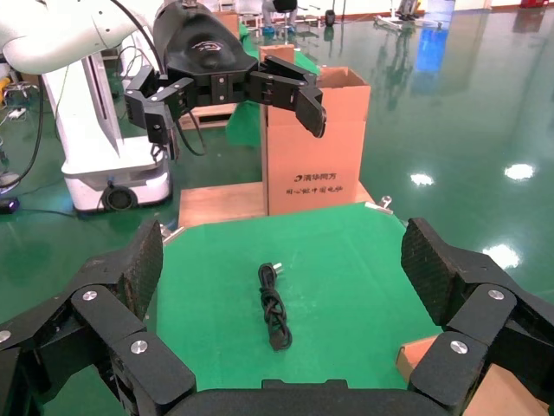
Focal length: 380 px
1. Please compare the tall cardboard carton and the point at (398, 87) and say which is nearer to the camera.
the tall cardboard carton
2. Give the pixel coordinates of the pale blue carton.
There isn't a pale blue carton in this view.
3. What's the distance to the point at (205, 349) from the camera position?
approx. 0.67 m
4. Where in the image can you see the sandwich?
This image doesn't seem to have a sandwich in it.
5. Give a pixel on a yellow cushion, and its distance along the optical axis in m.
I can't spot any yellow cushion.
